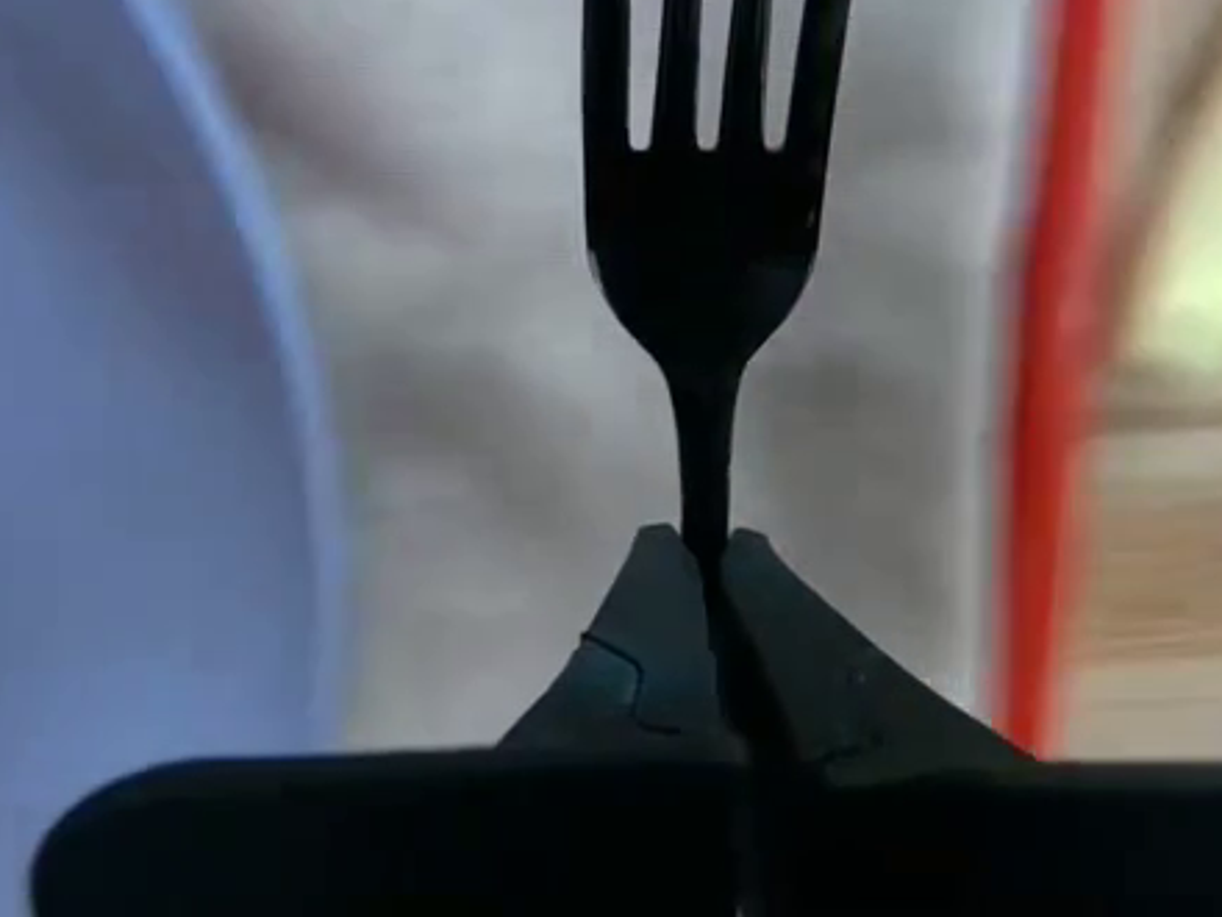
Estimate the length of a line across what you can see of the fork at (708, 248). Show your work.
True size ≈ 2.6 cm
Endpoints: (590, 244), (815, 252)
Size in pixels = √((815 − 590)² + (252 − 244)²) = 225 px
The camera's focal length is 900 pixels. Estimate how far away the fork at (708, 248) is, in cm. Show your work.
Distance from the camera = focal length × true size / size in pixels = 900 × 2.6 / 225 = 10.4 cm
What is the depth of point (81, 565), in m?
0.127
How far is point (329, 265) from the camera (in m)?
0.126
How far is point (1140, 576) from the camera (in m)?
0.164
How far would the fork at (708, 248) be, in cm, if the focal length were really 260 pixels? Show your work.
Distance from the camera = focal length × true size / size in pixels = 260 × 2.6 / 225 = 3.0 cm
